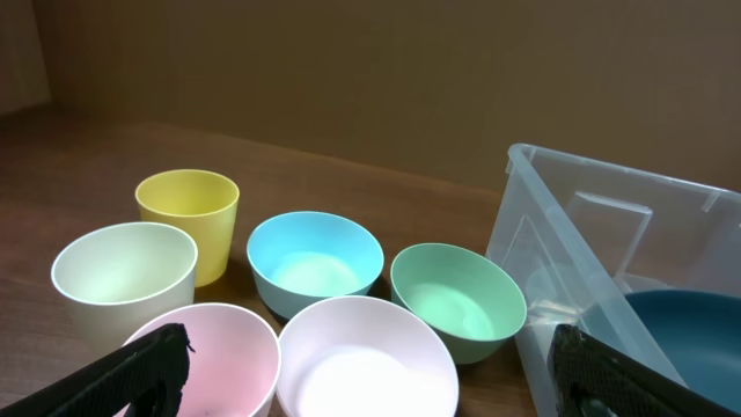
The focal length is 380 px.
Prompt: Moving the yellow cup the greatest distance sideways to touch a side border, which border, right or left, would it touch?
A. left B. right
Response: B

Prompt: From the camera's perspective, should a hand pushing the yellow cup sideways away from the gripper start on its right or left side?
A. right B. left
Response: A

